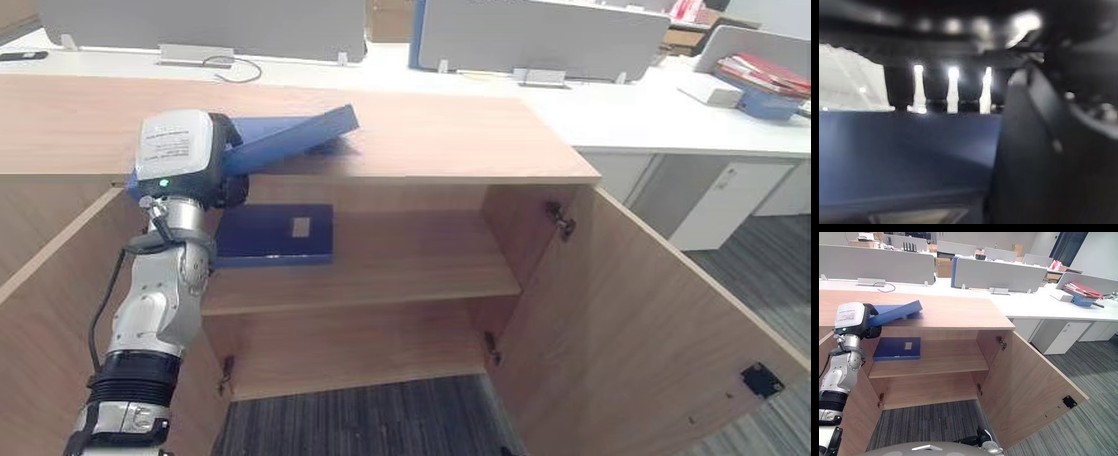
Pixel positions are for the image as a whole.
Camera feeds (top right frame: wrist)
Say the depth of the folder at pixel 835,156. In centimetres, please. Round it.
6 cm.
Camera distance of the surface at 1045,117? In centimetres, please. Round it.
I'd estimate 4 cm.
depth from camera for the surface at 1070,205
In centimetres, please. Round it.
Its depth is about 4 cm.
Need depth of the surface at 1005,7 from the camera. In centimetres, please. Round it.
It's about 4 cm away.
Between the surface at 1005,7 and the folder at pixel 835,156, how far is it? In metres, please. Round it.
0.06 m
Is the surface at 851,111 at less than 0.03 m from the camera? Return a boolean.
false
